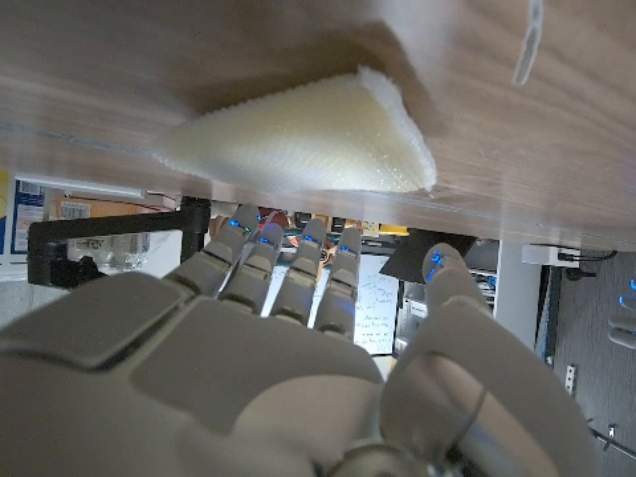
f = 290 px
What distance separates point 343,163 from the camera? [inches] 4.4 in
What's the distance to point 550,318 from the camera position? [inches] 56.0 in
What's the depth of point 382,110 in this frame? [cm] 8.7 cm
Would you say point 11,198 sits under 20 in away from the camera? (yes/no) No
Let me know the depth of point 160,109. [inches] 5.3 in
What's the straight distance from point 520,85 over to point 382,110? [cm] 4.0 cm
